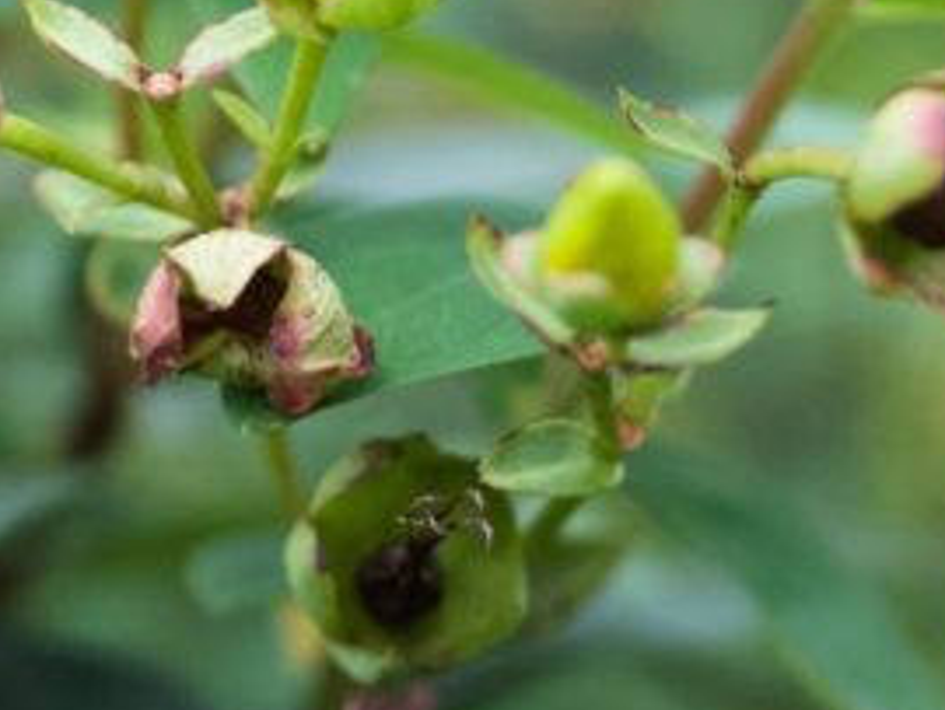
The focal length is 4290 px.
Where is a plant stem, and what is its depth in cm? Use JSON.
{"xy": [92, 166], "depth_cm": 20.0}
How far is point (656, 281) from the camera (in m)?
0.191
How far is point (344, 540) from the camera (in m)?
0.206
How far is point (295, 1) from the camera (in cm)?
19.5
